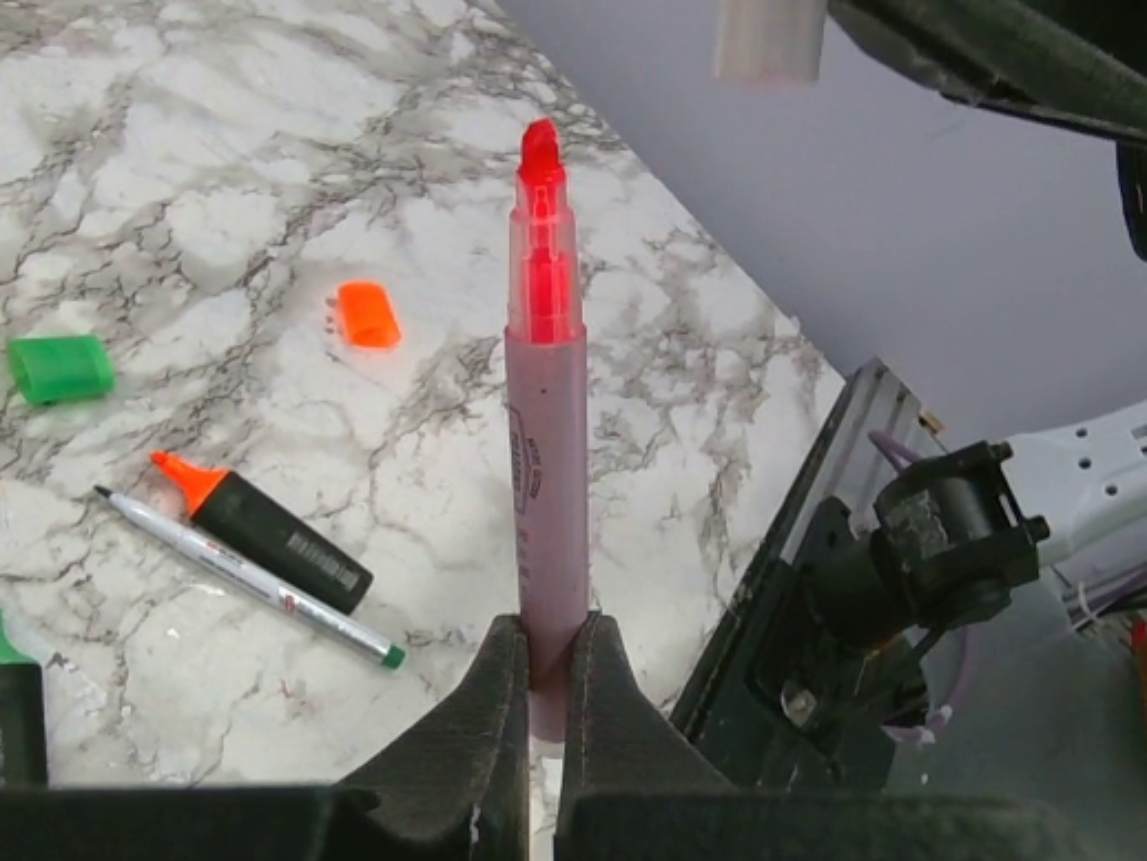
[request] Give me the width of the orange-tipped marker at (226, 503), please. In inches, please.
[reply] About 1.0 inches
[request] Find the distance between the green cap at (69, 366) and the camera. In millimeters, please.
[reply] About 334 millimeters
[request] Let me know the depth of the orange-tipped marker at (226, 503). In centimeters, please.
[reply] About 34.4 centimeters
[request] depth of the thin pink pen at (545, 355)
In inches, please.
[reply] About 4.5 inches
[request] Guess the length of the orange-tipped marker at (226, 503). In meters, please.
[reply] About 0.100 meters
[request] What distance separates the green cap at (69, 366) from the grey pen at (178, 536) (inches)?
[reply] About 3.1 inches
